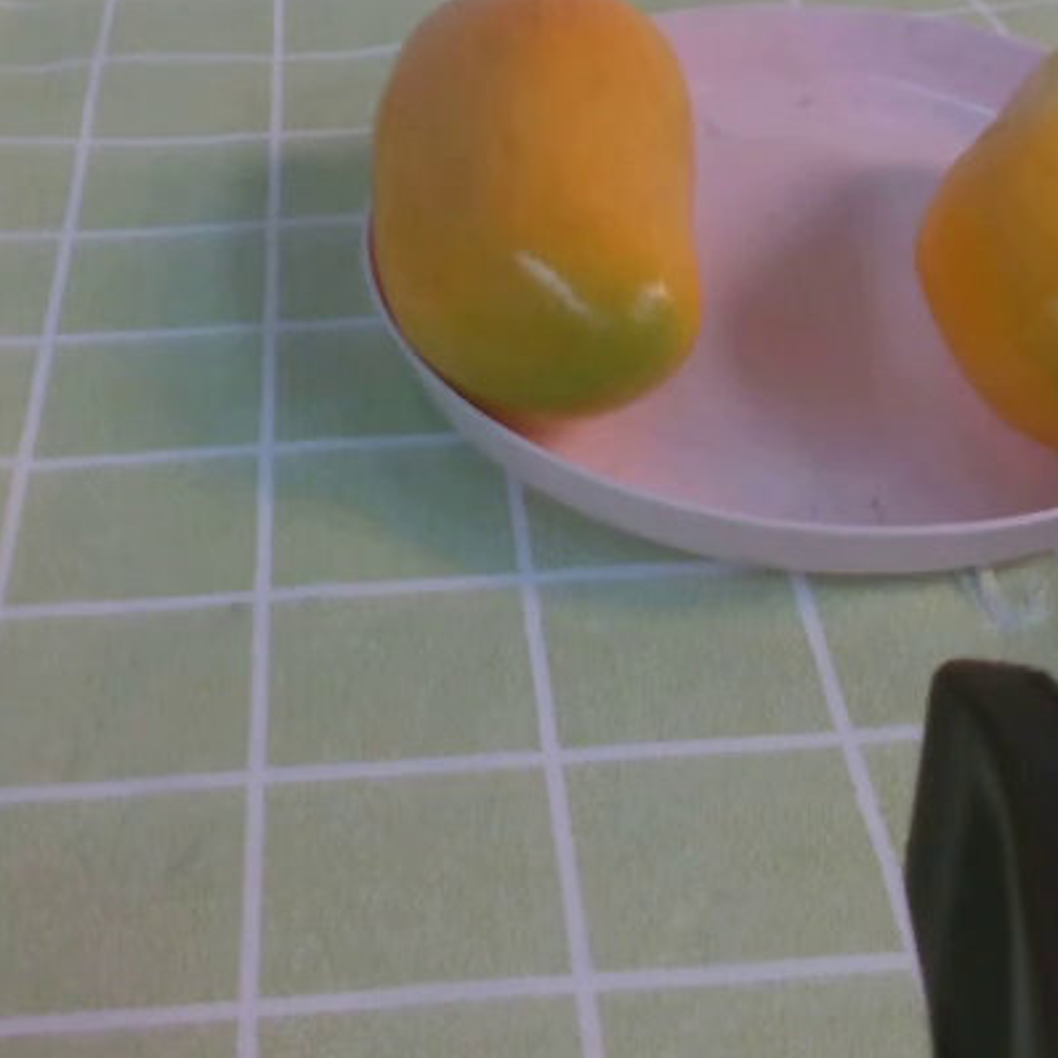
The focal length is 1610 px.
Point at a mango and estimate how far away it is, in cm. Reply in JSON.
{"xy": [535, 259], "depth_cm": 27.7}
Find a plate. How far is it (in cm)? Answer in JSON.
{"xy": [820, 439], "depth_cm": 31.5}
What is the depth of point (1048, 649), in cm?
27.7
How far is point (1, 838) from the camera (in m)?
0.26
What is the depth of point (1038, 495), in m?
0.30
